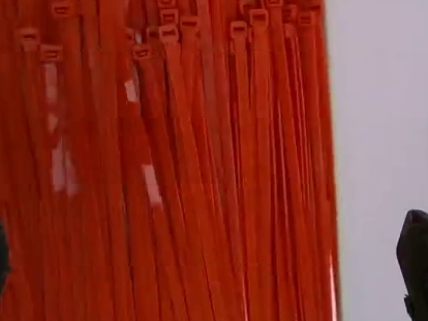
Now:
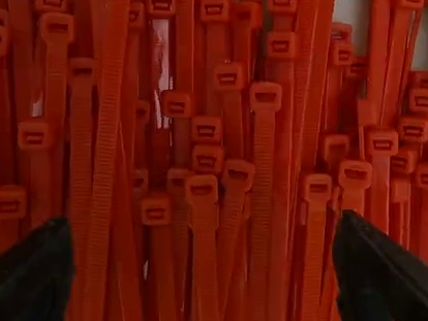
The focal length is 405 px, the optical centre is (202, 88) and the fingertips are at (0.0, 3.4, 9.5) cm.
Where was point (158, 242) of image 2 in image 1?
[146, 70]
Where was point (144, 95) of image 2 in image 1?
out of view
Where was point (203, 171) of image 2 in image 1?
[168, 24]
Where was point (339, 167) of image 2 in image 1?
[249, 14]
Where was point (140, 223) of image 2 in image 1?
[132, 59]
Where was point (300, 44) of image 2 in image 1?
out of view
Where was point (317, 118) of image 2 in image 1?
out of view
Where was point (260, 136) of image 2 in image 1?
out of view
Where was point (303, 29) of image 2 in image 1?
out of view
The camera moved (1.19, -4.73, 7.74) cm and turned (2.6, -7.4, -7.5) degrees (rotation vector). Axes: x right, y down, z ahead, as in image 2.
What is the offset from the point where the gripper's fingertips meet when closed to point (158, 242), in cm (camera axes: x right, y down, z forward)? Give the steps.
Match in image 1: (146, 70)
Lens distortion: small
Corrected for the turn = (146, 70) rotated by (-2.6, 7.4, 7.5) degrees = (200, 85)
Parallax in y = 85 - 242 = -157 px
Pixels from centre = 85 - 88 = -3 px
Depth = (focal length × move down - pixels from centre × move ahead) / parallax = (405 × (-4.73) - (-3) × 7.74) / (-157) = (-1915.65 - (-23.22)) / (-157) = -1892.43 / (-157) = 12.1 cm
Right of the camera = (x - centre x) × depth / focal length = (158 - 202) × 12.1 / 405 = -1.3 cm
Down from the camera = (y - centre y) × depth / focal length = (242 - 88) × 12.1 / 405 = 4.6 cm
From the fingertips = (right, down, depth) - fingertips = (-1.3, 4.6, 12.1) - (0.0, 3.4, 9.5) = (-1.3, 1.2, 2.6) cm
If I closed now, would that point be between the fingertips? no
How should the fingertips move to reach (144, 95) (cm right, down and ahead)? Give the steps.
Match in image 1: out of view, so can't triangulate
Estimated depth ≈ 12.5 cm
Right of the camera = (x - centre x) × depth / focal length = (144 - 202) × 12.5 / 405 = -1.8 cm
Down from the camera = (y - centre y) × depth / focal length = (95 - 88) × 12.5 / 405 = 0.2 cm
From the fingertips = (right, down, depth) - fingertips = (-1.8, 0.2, 12.5) - (0.0, 3.4, 9.5) = (-1.8, -3.2, 3.0) cm
If I closed now, would that point be between the fingertips? no
